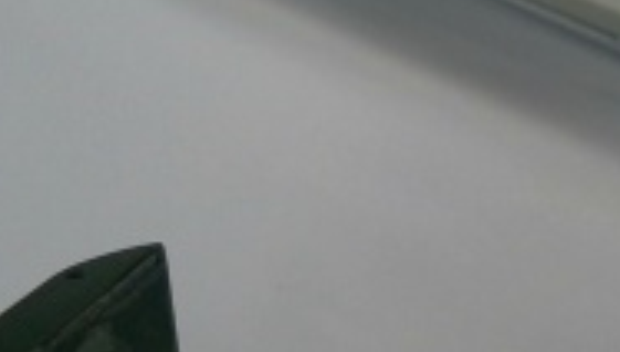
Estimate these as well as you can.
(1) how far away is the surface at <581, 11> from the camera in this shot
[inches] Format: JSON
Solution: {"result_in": 9.2}
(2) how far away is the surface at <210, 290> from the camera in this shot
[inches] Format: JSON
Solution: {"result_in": 7.8}
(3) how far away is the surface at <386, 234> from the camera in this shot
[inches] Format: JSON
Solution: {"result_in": 7.9}
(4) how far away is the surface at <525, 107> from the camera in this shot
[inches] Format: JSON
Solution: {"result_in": 8.8}
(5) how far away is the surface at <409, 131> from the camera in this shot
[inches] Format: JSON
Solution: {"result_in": 8.9}
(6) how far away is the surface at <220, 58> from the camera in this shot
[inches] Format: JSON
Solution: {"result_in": 10.3}
